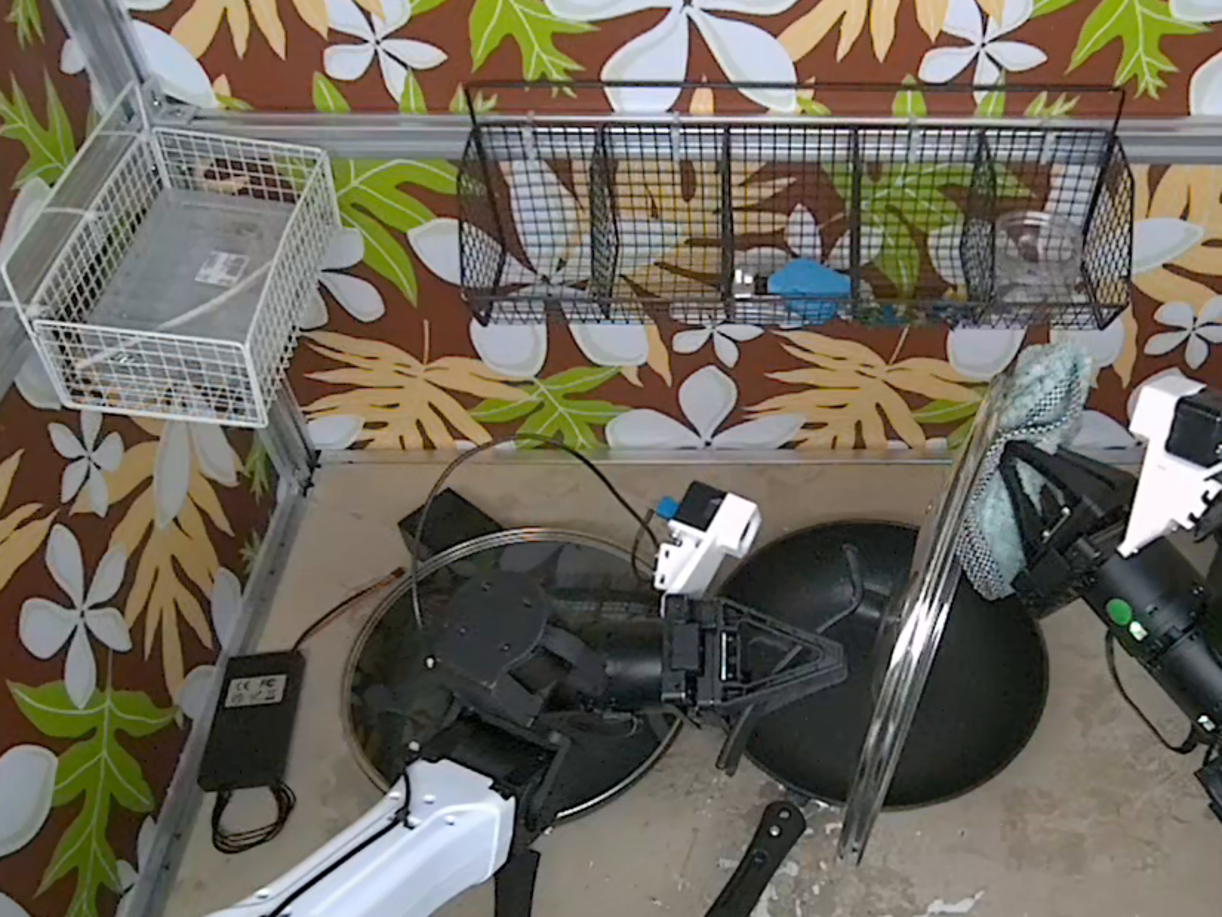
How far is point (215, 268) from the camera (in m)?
0.88
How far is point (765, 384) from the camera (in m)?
1.19
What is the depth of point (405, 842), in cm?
54.3
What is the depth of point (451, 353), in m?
1.16
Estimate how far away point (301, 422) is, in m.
1.23
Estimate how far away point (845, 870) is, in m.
0.93
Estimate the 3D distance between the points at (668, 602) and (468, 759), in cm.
14.5
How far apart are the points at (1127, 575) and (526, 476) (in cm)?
80.9
